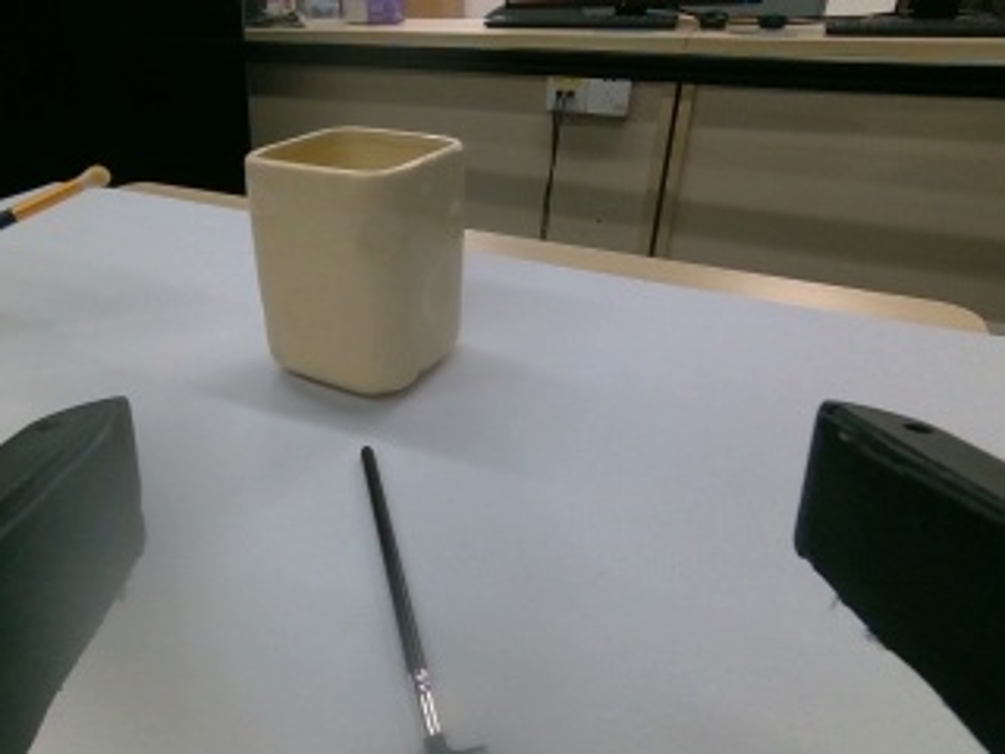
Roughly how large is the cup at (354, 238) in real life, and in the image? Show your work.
Physical size ~ 13.7 cm
Edge pixels: (354, 127), (354, 391)
Size in pixels = 391 - 127 = 264 px
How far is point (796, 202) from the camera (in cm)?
136.2
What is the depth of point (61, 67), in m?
1.10
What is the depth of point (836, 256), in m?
1.36
